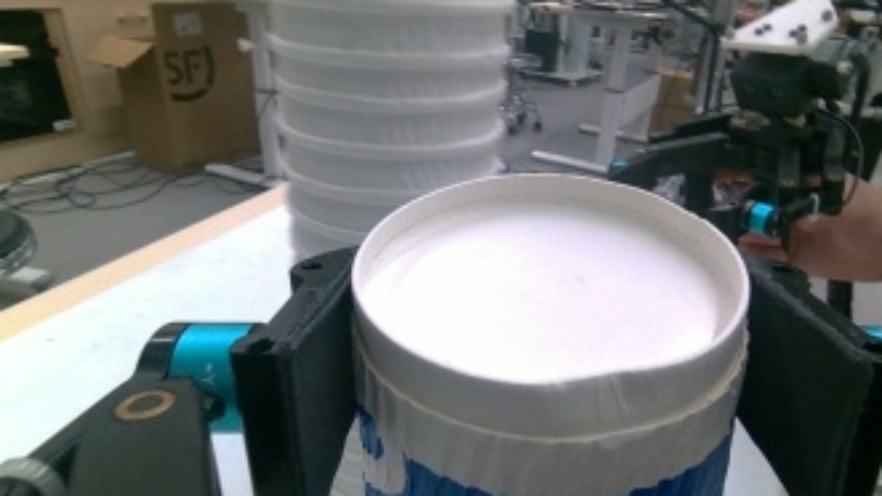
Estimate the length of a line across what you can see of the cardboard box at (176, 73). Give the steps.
Actual size: about 60.9 cm
Endpoints: (157, 7), (204, 163)
Size in pixels = sqrt((204 - 157)^2 + (163 - 7)^2) = 163 px
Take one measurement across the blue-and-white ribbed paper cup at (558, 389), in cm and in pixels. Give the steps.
Actual size: about 5.2 cm
Endpoints: (363, 389), (736, 389)
Size in pixels = 736 - 363 = 373 px
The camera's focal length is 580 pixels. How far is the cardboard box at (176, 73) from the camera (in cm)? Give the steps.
Distance = focal length * actual size / size in pixels = 580 * 60.9 / 163 = 216.7 cm
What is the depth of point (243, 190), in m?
2.34
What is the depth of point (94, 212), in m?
2.06
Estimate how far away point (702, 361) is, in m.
0.07
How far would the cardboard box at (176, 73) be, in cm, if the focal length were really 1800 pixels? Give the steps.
Distance = focal length * actual size / size in pixels = 1800 * 60.9 / 163 = 672.5 cm
